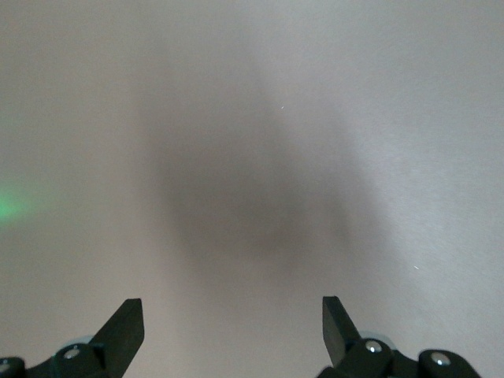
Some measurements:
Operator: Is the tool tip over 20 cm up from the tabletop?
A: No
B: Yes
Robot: A
